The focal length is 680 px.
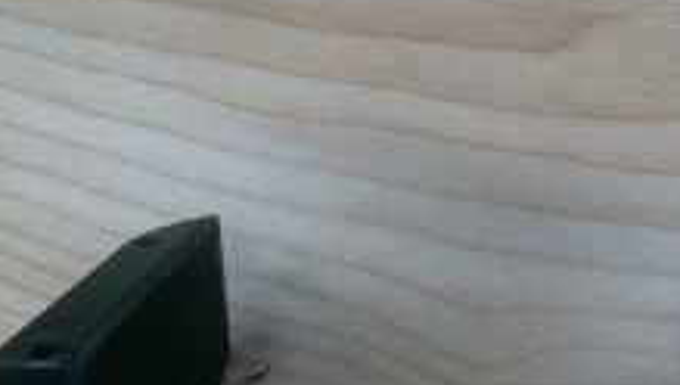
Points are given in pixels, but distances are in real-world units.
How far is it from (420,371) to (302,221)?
0.032 m

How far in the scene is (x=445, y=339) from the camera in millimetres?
100

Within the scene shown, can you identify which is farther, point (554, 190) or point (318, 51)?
point (318, 51)

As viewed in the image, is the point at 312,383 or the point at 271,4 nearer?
the point at 312,383

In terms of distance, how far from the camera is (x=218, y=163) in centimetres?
12.2

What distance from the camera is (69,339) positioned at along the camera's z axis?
6.3 cm

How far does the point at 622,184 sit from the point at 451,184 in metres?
0.029

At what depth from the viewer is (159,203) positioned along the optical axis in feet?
0.393

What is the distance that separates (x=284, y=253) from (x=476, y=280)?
3.1 centimetres

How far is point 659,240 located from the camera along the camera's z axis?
0.339 feet

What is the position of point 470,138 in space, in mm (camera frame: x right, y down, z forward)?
(23, -10, 118)

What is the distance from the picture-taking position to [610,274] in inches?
4.01

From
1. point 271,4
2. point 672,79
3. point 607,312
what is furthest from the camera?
point 271,4

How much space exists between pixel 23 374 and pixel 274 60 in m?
0.084

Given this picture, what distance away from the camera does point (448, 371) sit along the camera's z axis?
9.8 cm

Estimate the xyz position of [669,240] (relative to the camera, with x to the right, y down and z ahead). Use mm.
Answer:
(53, 8, 103)

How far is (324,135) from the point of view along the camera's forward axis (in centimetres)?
12.3

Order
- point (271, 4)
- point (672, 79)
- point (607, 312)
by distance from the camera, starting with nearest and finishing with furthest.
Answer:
point (607, 312) < point (672, 79) < point (271, 4)

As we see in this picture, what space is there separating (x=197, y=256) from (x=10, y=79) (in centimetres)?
7.7

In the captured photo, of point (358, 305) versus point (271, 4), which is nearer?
point (358, 305)

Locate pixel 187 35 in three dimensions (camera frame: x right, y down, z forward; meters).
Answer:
(-0.029, -0.031, 0.139)

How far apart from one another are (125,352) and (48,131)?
7.5 cm

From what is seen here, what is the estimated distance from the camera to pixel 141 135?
0.128 metres
